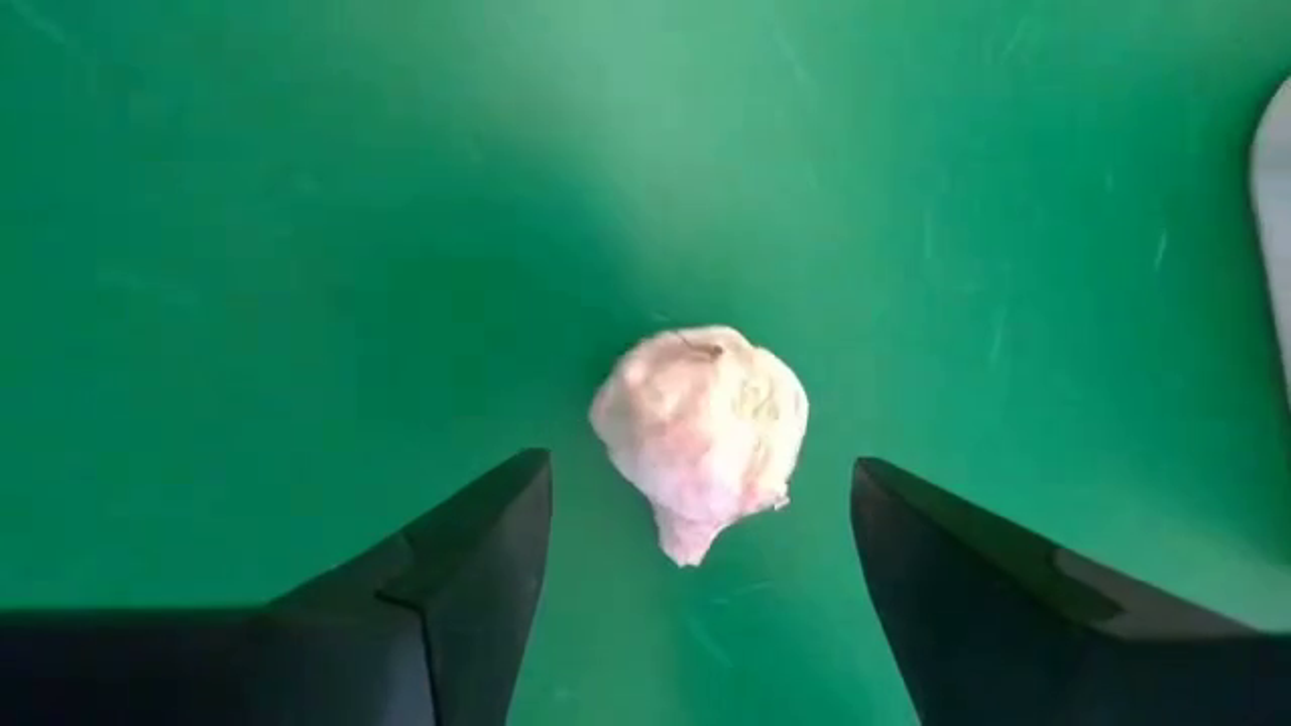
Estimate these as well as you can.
In the real world, how wide is the whitish garlic bulb? Answer in a sentence.
The whitish garlic bulb measures 4 cm across.
